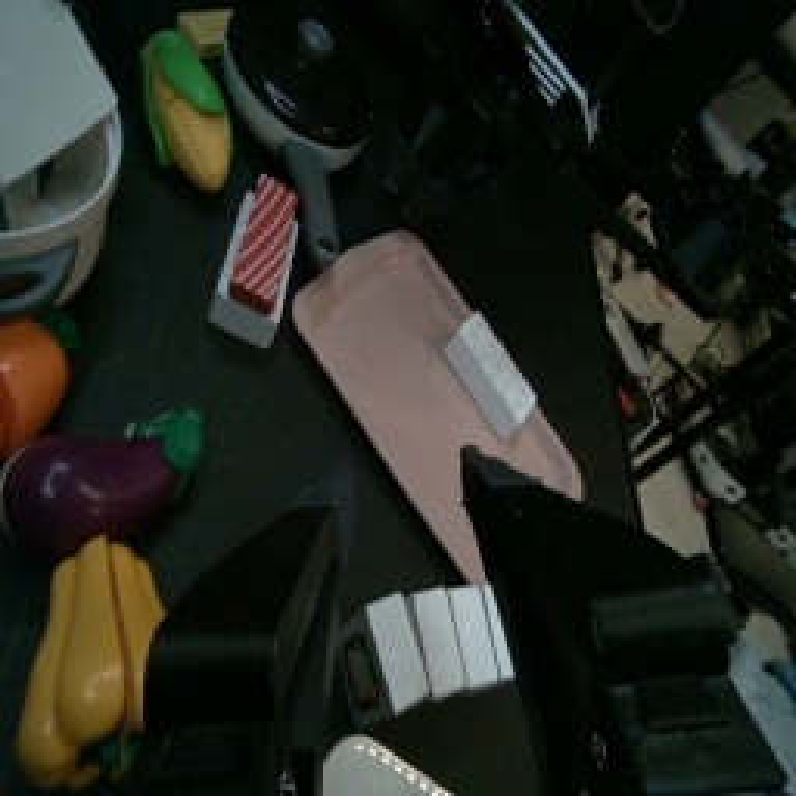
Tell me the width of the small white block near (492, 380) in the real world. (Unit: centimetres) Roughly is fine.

4 centimetres

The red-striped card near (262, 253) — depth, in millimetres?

285 millimetres

